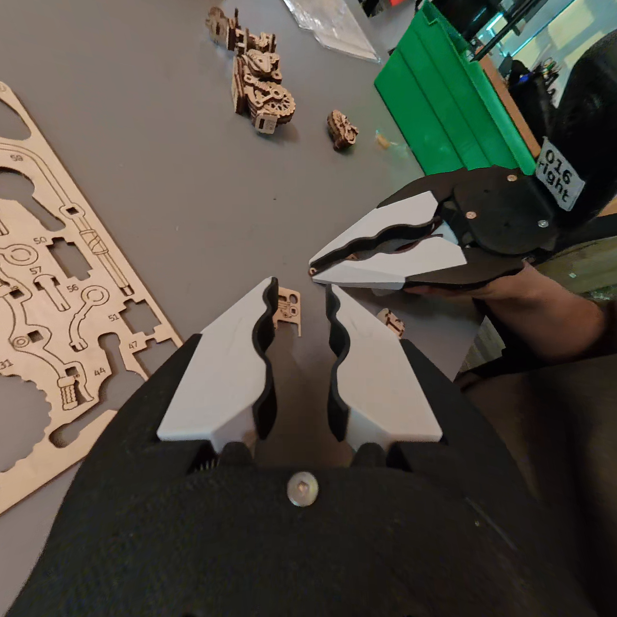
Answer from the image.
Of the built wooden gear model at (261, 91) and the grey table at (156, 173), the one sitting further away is the built wooden gear model.
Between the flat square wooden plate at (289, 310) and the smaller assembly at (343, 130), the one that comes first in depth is the flat square wooden plate.
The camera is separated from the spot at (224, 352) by 3 in.
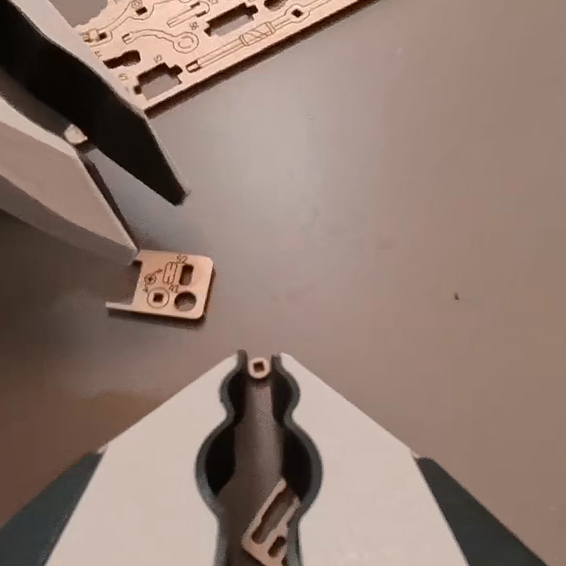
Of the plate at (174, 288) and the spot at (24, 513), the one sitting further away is the plate at (174, 288).
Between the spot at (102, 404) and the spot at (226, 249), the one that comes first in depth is the spot at (102, 404).
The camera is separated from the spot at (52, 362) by 6 in.
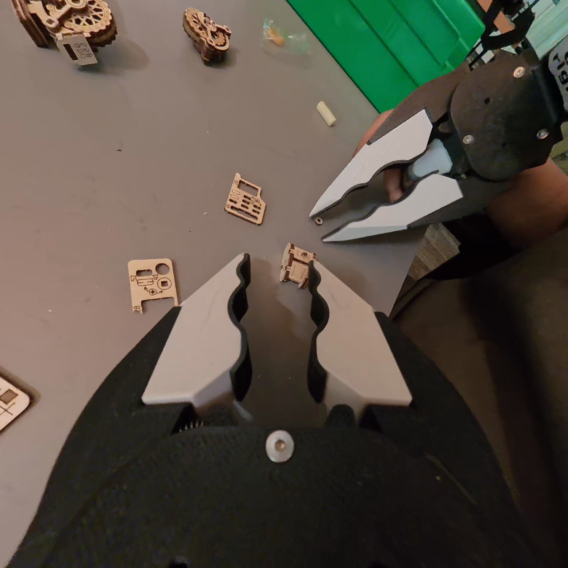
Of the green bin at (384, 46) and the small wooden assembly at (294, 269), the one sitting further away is the green bin.
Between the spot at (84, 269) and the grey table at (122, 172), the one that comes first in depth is the spot at (84, 269).
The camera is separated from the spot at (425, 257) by 65 in.
